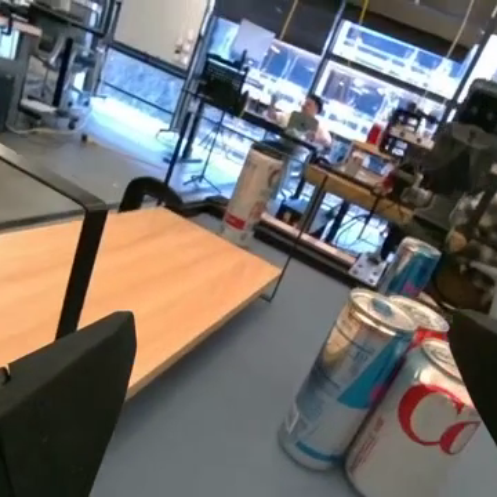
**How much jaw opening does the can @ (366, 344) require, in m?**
About 0.053 m

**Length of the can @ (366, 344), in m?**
About 0.141 m

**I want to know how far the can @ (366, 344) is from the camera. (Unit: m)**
About 0.320 m

